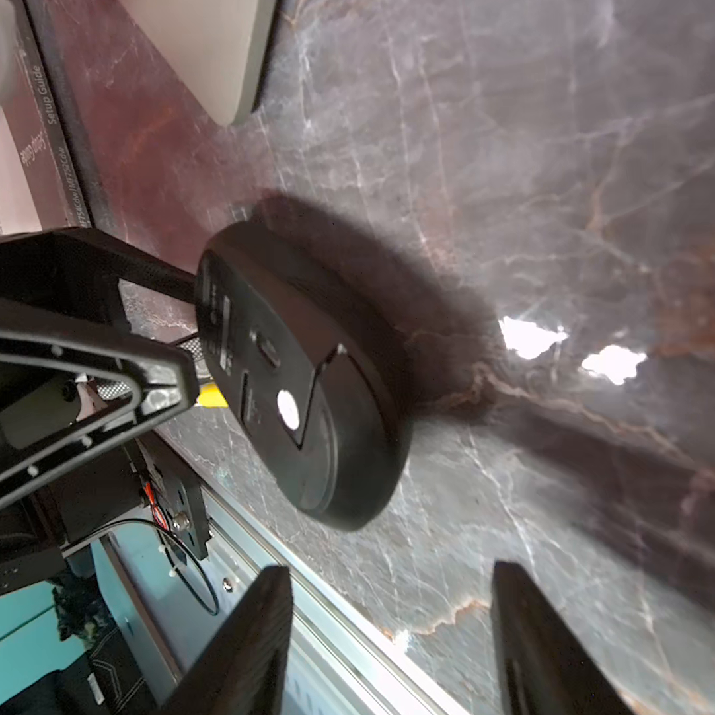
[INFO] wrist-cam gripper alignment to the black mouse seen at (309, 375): Left by 1.9 centimeters; up by 3.3 centimeters.
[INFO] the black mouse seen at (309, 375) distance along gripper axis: 2.8 centimeters.
